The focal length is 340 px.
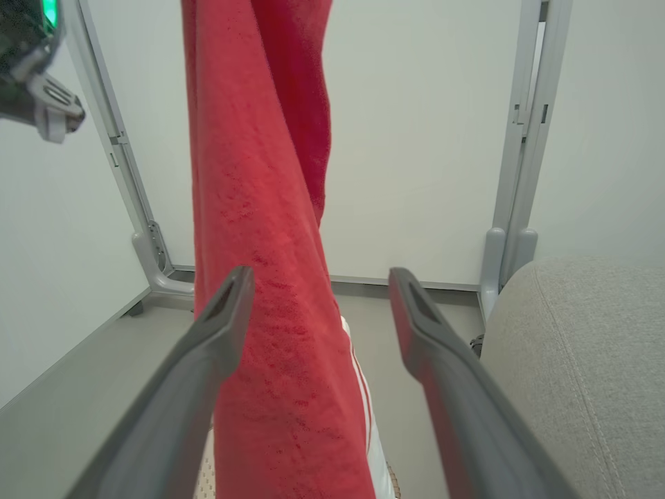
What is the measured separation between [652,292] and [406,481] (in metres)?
0.431

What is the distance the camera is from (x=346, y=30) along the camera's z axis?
27.08 inches

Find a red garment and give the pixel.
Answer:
[267,243]

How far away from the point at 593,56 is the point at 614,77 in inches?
2.14

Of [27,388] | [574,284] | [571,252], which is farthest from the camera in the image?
[571,252]

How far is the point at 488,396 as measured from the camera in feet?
0.223

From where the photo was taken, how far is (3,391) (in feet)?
1.973

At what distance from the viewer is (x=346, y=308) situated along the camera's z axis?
951 mm

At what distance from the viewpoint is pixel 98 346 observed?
880 mm

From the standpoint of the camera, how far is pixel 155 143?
0.890 meters

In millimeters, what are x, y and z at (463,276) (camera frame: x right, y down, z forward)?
(328, 70, 880)

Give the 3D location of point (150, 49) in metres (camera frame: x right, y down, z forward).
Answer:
(-0.438, -0.483, 0.774)

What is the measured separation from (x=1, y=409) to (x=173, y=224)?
1.939ft

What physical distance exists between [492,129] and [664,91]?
0.945 feet

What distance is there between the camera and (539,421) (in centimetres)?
31.7

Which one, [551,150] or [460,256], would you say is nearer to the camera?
[551,150]

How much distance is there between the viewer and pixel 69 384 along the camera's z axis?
764 mm

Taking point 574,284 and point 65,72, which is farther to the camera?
point 65,72
